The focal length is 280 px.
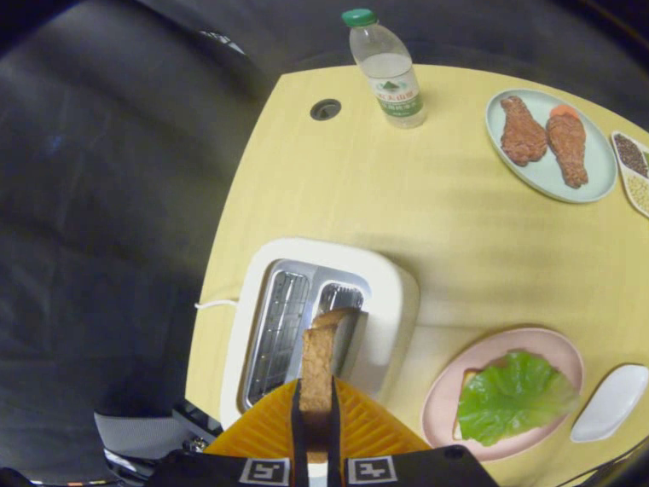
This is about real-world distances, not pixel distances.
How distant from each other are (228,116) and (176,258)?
42.7 cm

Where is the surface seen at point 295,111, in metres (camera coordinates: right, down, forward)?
(-0.053, -0.295, 0.483)

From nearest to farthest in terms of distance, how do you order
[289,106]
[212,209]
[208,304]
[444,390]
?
[444,390] → [208,304] → [289,106] → [212,209]

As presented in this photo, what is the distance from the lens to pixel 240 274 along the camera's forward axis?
0.428 meters

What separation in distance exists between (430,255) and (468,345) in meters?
0.132

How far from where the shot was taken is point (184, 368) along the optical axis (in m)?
0.740

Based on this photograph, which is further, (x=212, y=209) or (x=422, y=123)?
(x=212, y=209)

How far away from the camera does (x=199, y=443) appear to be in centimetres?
54.7

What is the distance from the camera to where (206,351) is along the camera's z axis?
412 millimetres

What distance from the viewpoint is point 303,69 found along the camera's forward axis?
0.551 m

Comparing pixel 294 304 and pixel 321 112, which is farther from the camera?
pixel 321 112

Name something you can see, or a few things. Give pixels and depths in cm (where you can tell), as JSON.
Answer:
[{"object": "small white tray", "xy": [611, 402]}, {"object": "yellow table", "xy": [449, 214], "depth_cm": 32.3}, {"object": "bread slice", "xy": [467, 376], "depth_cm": 24.6}, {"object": "pale blue plate", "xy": [598, 171]}, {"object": "pink plate", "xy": [497, 342], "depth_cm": 24.4}, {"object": "water bottle", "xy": [389, 69]}]

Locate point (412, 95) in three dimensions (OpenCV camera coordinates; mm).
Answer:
(109, -219, 295)

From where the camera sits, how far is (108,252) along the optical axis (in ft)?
1.583

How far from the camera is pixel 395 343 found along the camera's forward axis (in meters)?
0.158

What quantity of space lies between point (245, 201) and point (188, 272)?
0.349 m

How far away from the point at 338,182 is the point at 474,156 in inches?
7.86

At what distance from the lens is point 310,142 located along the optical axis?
44.3 cm
